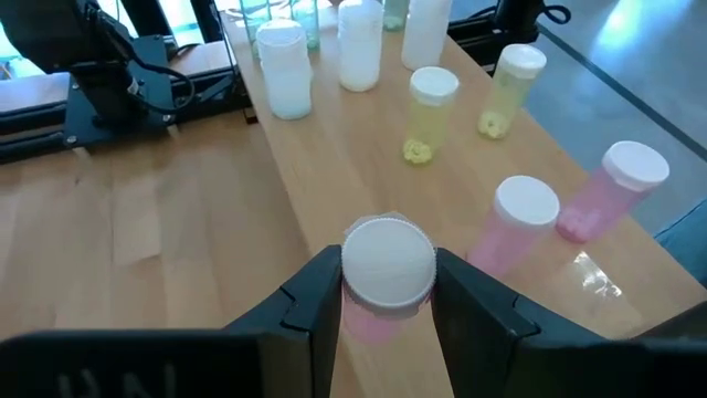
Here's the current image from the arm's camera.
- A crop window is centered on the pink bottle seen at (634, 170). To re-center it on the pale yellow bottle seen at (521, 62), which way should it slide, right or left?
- left
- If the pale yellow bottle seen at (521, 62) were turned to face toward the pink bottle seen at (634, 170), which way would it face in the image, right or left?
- right
